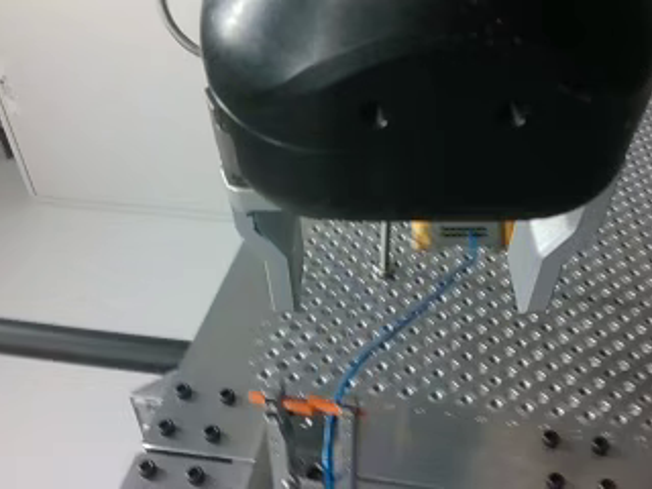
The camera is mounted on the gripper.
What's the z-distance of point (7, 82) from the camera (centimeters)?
168.9 cm
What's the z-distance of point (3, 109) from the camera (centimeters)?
173.9 cm
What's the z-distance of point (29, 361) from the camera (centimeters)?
144.7 cm
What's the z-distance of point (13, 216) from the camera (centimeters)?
187.2 cm
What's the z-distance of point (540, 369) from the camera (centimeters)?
43.5 cm
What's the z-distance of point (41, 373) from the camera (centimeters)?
141.8 cm
